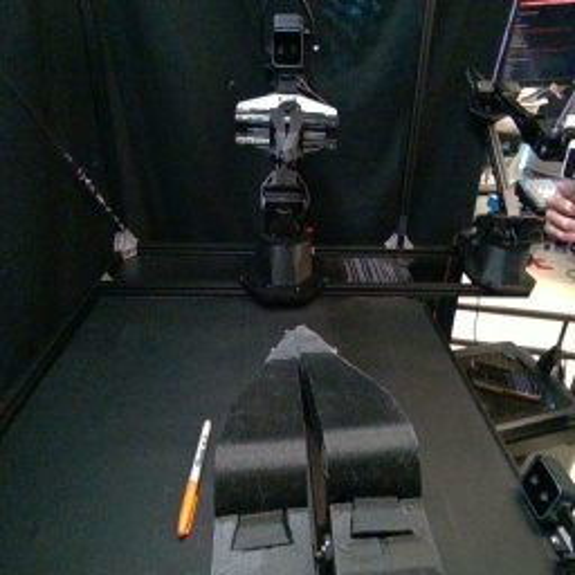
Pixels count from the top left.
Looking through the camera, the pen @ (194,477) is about 0.464 meters away.
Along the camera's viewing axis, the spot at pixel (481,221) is 0.875 meters out.
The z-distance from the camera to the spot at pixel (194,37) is 0.806 meters.
